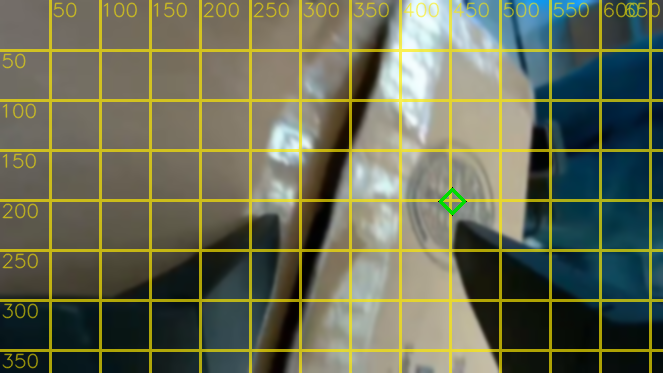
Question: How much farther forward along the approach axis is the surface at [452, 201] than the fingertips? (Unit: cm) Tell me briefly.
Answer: Looks like 5.8 centimeters.

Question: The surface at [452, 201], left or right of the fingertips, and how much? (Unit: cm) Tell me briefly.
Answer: Maybe 4.5 centimeters to the right.

